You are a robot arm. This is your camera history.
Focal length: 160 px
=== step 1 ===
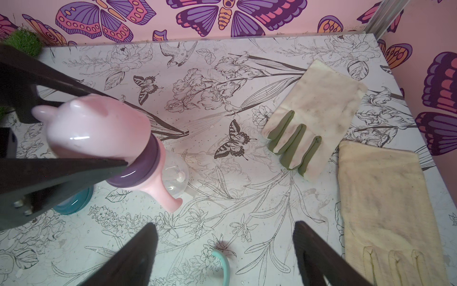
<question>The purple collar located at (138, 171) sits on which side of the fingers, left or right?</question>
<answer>left</answer>
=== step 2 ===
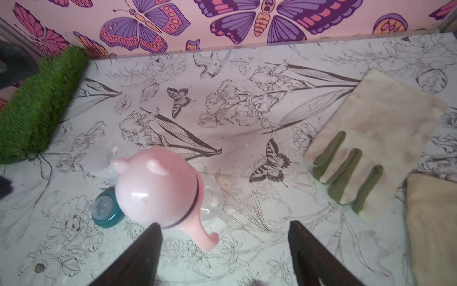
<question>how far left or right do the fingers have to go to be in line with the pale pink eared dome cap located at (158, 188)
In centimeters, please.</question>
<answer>5.6 cm to the left</answer>
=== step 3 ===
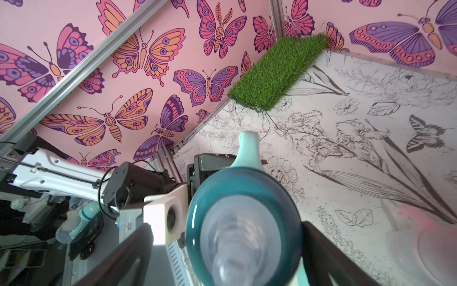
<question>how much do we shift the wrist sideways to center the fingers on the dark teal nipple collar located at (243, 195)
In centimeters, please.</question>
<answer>0.9 cm to the right</answer>
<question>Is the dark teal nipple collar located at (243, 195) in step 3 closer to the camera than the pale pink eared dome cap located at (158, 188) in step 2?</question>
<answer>yes</answer>
